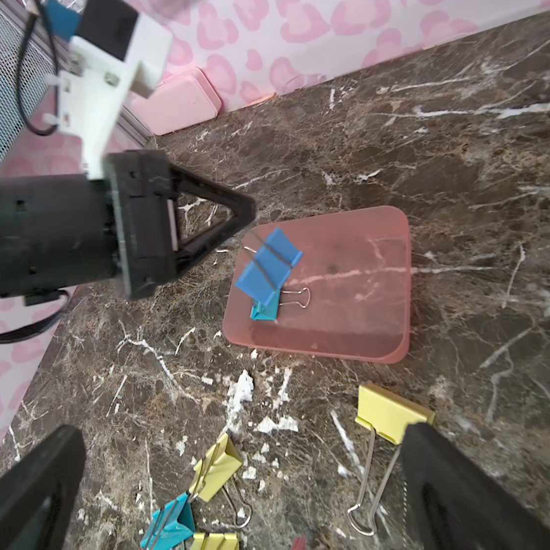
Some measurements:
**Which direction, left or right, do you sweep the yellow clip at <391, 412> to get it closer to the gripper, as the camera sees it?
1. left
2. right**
1. left

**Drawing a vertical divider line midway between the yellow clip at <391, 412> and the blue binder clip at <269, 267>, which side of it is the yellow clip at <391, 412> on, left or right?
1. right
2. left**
1. right

